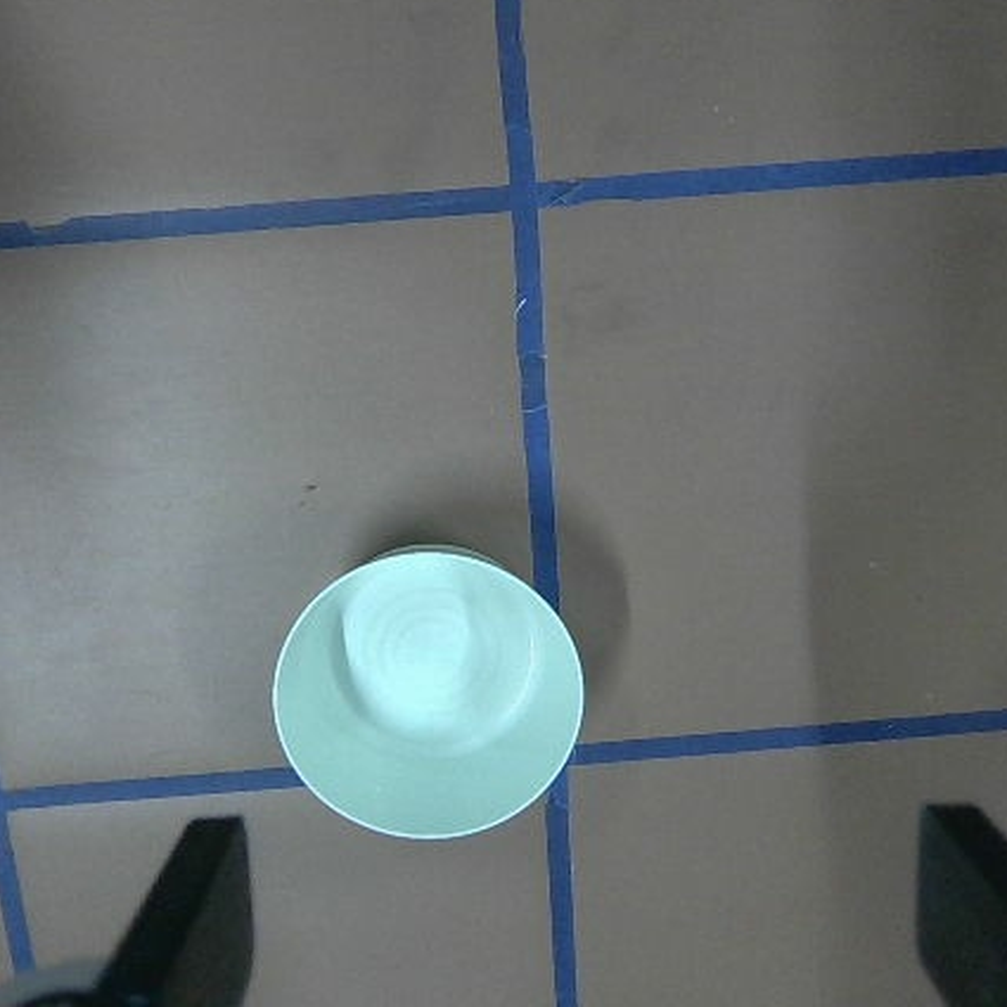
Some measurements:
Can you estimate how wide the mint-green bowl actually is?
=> around 12.1 cm
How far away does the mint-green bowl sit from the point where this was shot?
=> around 47.0 cm
